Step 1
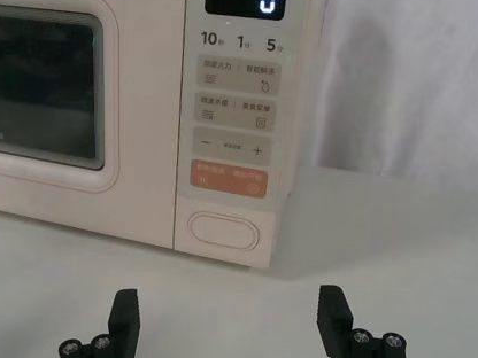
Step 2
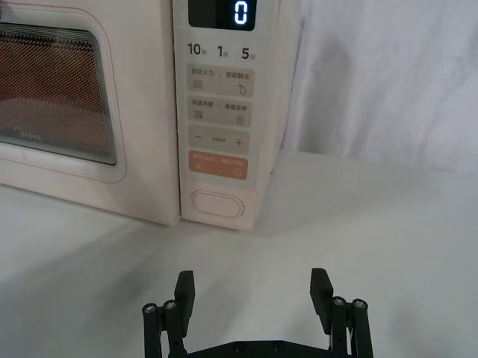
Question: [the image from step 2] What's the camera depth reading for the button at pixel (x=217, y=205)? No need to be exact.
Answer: 31 centimetres.

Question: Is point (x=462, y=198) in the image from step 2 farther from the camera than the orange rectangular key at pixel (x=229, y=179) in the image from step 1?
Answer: Yes.

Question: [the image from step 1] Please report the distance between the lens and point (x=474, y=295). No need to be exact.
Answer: 39 centimetres.

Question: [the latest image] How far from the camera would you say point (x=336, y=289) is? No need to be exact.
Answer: 27 centimetres.

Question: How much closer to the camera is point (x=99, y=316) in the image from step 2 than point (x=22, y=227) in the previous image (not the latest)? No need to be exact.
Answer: 17 centimetres.

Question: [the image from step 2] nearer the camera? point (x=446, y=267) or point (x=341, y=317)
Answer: Point (x=341, y=317).

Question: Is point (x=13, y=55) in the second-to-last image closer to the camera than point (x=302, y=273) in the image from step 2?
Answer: No.

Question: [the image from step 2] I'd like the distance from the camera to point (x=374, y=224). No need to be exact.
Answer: 36 centimetres.

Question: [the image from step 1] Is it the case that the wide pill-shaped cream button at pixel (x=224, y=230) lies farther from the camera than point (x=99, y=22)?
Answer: Yes.

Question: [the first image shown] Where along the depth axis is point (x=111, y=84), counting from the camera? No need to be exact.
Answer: 33 centimetres.

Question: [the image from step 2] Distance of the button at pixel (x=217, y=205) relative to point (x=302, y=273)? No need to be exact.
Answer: 11 centimetres.

